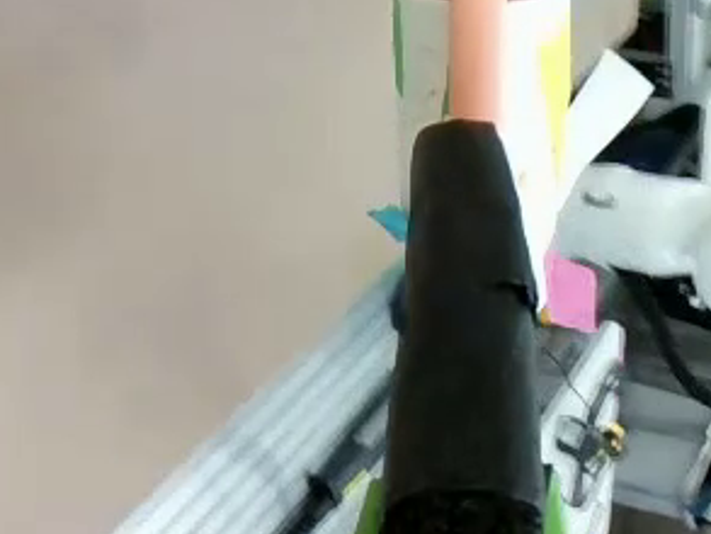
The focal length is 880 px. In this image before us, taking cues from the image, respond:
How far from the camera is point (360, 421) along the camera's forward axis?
3.118ft

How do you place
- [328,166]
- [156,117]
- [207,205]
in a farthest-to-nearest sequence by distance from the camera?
[328,166] → [207,205] → [156,117]

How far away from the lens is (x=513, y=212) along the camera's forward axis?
0.456 feet

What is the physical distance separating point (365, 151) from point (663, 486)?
2.09 m

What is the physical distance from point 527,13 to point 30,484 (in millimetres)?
349

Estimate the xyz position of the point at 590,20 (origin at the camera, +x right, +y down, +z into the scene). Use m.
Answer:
(0.245, -0.257, 0.870)

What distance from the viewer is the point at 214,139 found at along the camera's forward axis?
1.540 ft

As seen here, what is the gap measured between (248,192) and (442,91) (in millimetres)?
329

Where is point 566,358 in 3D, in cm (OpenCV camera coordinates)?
(31.6, 13.7, 128.9)

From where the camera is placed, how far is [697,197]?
92.7cm

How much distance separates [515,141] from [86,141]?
26.9 centimetres

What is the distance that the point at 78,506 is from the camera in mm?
445

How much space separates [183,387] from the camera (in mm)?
496

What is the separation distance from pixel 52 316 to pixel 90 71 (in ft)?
0.39

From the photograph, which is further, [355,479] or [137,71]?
[355,479]

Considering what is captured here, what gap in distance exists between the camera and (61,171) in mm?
390

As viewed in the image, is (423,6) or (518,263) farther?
(423,6)

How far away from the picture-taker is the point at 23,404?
40.0 centimetres

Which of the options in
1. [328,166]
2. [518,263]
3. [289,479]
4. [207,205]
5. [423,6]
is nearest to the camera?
[518,263]

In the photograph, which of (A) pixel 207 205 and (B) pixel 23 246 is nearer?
(B) pixel 23 246

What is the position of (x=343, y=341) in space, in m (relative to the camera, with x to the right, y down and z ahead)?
(-0.013, 0.076, 0.897)

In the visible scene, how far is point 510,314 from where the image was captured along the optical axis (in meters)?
0.12

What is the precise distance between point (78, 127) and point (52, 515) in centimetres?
20.0
